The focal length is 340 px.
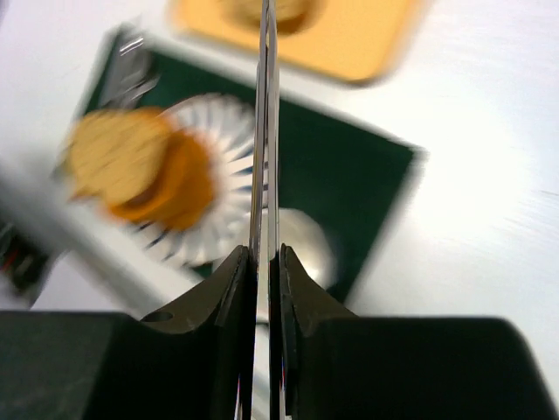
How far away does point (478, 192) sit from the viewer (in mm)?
309

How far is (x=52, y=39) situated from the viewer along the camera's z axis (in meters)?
0.572

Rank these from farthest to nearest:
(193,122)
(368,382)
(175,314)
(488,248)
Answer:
(193,122) > (488,248) > (175,314) > (368,382)

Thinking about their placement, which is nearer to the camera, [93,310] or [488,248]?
[488,248]

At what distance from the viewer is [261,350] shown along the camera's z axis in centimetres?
36.8

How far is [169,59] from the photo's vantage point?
0.450 metres

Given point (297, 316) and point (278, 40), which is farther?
point (278, 40)

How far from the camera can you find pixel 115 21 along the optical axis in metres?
0.513

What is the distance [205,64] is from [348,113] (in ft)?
0.648

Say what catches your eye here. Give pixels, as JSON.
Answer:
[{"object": "spatula", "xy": [265, 130]}]

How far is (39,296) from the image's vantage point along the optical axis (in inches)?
21.00

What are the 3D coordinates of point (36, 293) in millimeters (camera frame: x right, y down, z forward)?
(-386, 124, 536)

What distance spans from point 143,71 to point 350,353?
1.692ft

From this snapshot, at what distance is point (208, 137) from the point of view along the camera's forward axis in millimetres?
411

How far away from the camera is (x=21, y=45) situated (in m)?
0.607

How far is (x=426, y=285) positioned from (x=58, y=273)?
0.519 meters

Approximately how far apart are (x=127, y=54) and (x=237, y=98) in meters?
0.205

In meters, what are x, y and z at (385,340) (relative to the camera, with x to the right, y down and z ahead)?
(0.010, 0.012, 0.032)
